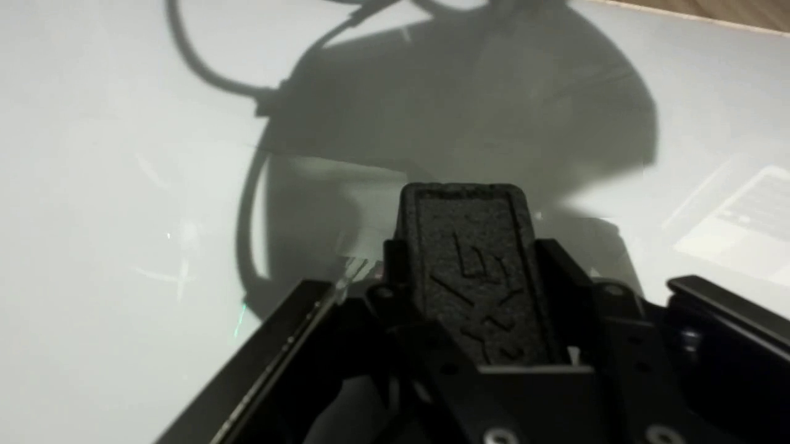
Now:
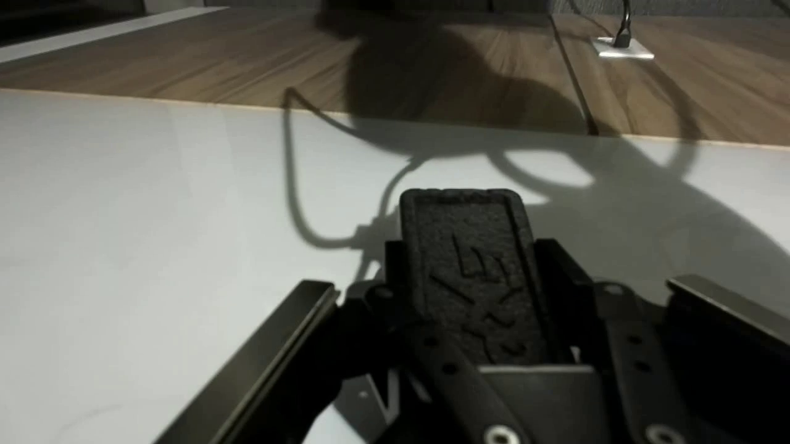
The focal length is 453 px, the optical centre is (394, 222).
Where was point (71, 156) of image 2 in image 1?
out of view
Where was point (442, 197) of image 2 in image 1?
moved
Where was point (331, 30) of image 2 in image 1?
out of view
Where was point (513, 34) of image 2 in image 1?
out of view
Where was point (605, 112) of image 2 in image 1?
out of view
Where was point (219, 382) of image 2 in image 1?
on the gripper
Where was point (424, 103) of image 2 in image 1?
out of view
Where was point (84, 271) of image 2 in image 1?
out of view
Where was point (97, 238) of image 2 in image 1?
out of view
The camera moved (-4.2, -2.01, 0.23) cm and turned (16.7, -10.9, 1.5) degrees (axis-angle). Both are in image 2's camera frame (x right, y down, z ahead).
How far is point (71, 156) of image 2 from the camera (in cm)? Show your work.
In image 1: out of view, so can't triangulate
Depth by eye ≈ 42.4 cm
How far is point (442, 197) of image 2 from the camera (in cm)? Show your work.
In image 1: it moved, so can't triangulate
Depth by eye ≈ 17.4 cm
